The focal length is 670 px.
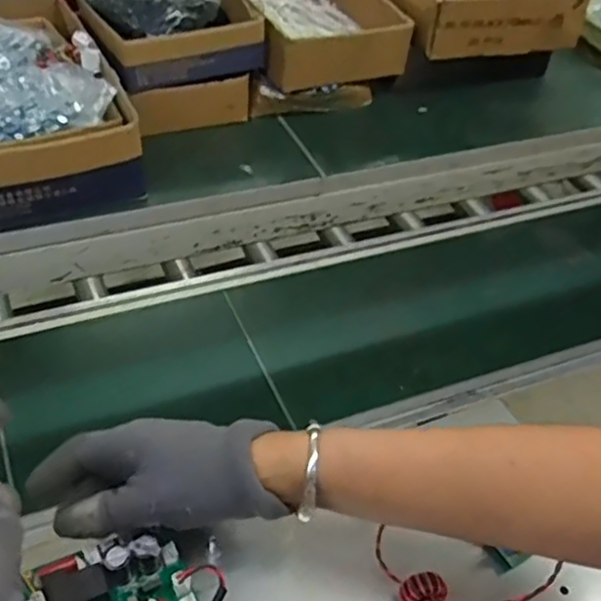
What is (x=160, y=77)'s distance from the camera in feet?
1.990

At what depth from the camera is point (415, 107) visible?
71.4 cm

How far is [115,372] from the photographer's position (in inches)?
40.20

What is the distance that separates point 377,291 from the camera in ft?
4.033

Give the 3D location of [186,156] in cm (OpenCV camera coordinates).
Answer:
(-10.2, -12.7, 62.2)

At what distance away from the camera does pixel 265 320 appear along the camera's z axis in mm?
1114

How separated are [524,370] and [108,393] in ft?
2.081

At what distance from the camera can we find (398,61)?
68.4 cm

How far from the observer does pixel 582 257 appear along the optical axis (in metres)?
1.310

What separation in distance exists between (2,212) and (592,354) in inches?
37.07

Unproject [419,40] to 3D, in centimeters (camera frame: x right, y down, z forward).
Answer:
(11.4, -24.7, 68.3)

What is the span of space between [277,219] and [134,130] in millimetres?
152

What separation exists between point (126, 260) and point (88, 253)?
3.5cm

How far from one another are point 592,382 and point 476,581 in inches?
25.92

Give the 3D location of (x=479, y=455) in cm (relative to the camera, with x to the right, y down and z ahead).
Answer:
(9.5, 8.2, 35.1)

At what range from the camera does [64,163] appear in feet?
1.684

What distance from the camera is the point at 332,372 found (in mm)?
984

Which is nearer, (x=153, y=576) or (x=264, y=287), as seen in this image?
(x=153, y=576)

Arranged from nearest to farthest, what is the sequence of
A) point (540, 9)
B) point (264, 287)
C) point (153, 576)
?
point (153, 576) < point (540, 9) < point (264, 287)

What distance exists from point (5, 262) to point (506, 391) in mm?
727

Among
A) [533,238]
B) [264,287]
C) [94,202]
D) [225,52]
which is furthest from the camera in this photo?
[533,238]

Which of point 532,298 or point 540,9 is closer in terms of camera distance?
point 540,9

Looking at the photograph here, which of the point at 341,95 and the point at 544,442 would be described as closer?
the point at 544,442
